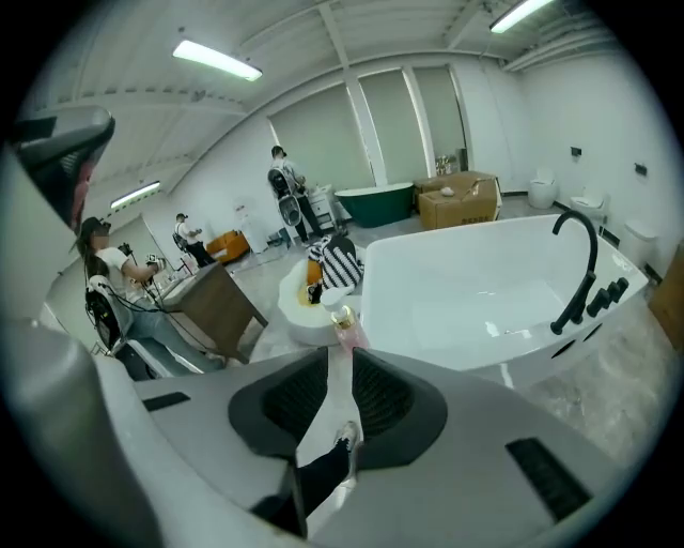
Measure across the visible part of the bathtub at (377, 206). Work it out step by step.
Actual size ~ 99.8 cm
Edge pixels: (346, 210), (412, 202)
Size in pixels = sqrt((412 - 346)**2 + (210 - 202)**2) = 66 px
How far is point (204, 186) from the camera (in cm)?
280.3
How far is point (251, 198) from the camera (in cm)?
290.6
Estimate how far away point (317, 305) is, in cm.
112.5
